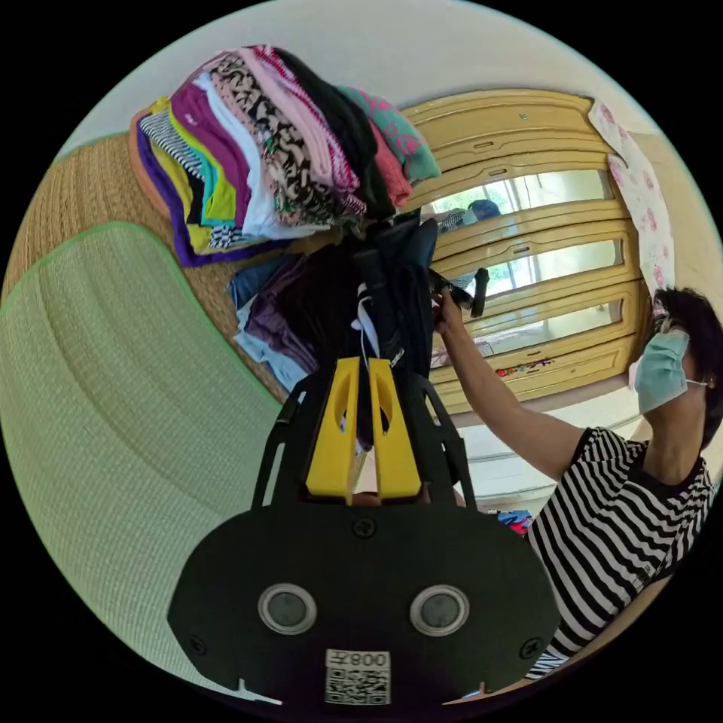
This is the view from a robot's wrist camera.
[request] Distance of the spot at x=299, y=523 relative to the spot at x=453, y=535 (millimetres)? Leave out the unit.
[reply] 42
[request] What's the distance to the spot at x=456, y=515 from the camera position (millimetres)? Leave out the unit.
[reply] 48
[request] Please report the distance between the lens and the spot at x=453, y=535. Use millimetres. Leave out the unit.
[reply] 43
[request] So how far away from us is the spot at x=394, y=475 in this picture (millimetres)? Leave out the unit.
[reply] 66
